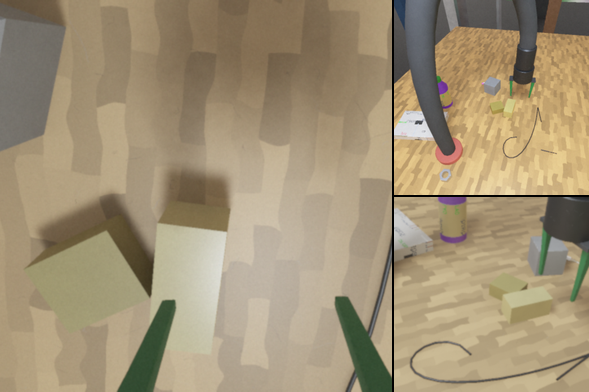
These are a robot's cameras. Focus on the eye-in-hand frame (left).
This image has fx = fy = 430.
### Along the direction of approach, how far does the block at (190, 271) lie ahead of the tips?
39 mm

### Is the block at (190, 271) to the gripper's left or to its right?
left

